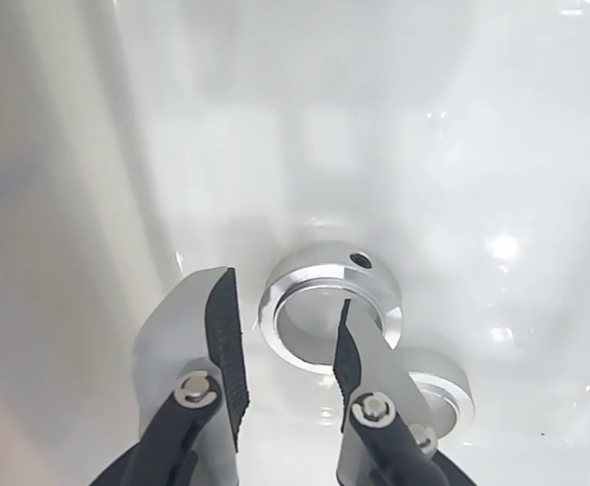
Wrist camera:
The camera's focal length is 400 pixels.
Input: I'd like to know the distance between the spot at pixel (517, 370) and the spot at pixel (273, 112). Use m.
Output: 0.134
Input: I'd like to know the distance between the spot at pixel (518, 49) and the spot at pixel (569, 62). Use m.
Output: 0.014
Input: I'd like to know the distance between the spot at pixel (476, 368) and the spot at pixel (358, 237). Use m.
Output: 0.077
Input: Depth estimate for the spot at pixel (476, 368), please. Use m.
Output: 0.156
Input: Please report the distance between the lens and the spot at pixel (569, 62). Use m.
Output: 0.107
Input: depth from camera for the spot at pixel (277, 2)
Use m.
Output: 0.105
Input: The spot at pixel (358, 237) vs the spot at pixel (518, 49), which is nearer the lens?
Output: spot at pixel (518, 49)
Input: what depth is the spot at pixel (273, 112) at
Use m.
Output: 0.119
